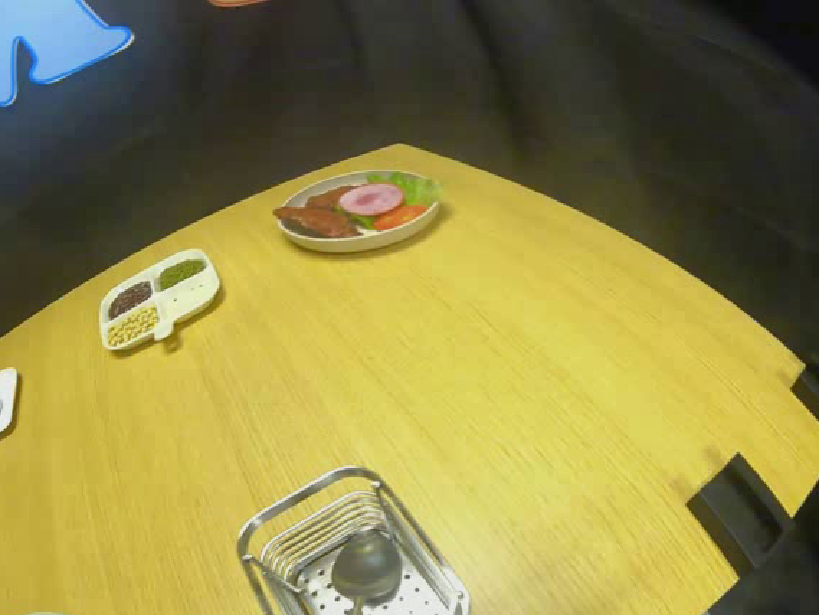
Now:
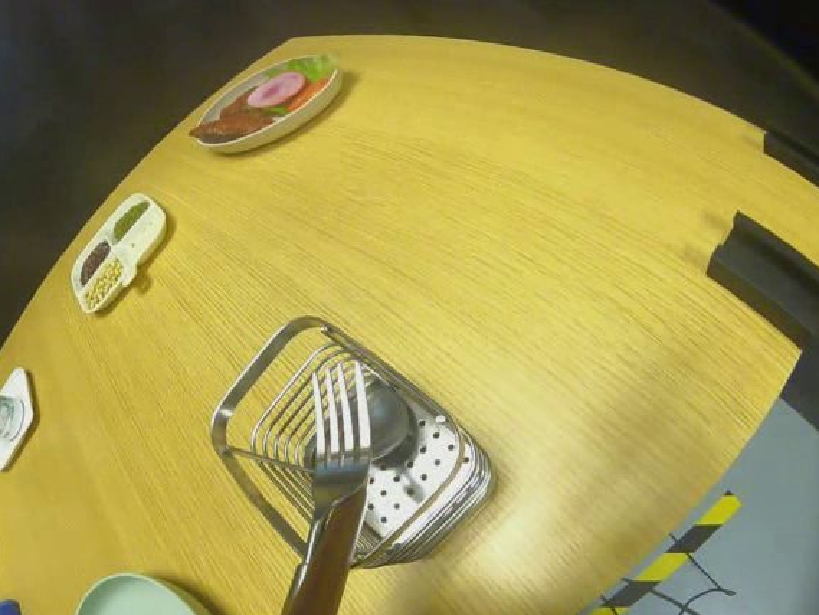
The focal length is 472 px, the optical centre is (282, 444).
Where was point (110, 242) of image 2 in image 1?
[152, 287]
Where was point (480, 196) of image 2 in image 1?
[521, 382]
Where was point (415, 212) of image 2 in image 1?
[459, 378]
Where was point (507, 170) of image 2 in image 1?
[554, 365]
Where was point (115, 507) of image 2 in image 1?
[66, 549]
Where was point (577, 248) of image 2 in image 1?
[587, 456]
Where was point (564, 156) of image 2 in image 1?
[608, 366]
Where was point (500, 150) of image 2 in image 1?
[554, 343]
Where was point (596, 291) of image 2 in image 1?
[588, 498]
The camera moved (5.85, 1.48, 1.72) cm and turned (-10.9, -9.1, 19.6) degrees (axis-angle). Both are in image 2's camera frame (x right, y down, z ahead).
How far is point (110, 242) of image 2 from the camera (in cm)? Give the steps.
Same point in image 1: (152, 287)
Lens distortion: too large to triangulate
Estimated depth ≈ 57.9 cm
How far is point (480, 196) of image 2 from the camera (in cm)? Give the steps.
Same point in image 1: (521, 382)
Lens distortion: too large to triangulate
Estimated depth ≈ 25.9 cm
